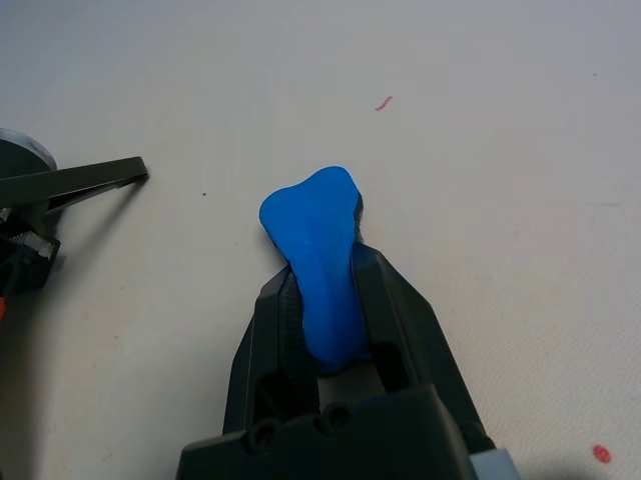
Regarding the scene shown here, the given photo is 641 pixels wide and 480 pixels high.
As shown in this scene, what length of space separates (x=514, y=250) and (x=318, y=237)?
0.208 ft

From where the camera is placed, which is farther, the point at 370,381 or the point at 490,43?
the point at 490,43

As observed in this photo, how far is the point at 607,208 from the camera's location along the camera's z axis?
0.125 metres

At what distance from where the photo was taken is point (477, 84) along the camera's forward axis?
164 millimetres

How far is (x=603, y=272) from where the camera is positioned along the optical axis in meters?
0.116

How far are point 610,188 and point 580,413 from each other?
0.072 metres

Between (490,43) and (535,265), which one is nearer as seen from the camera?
(535,265)

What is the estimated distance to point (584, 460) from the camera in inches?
3.87

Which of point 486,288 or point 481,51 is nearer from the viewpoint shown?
point 486,288

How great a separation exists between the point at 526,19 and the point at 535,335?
5.59 inches

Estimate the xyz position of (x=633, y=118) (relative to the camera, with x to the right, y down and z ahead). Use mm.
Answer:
(111, -42, 136)

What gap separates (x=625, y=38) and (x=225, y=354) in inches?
7.65

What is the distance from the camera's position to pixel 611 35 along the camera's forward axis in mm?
155

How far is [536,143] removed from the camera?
14.2cm

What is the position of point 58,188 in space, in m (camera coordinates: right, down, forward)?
(-0.097, -0.019, 0.147)

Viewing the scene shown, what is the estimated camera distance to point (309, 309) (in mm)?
115

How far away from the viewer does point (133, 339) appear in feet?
0.494

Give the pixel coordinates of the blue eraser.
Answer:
(317, 261)
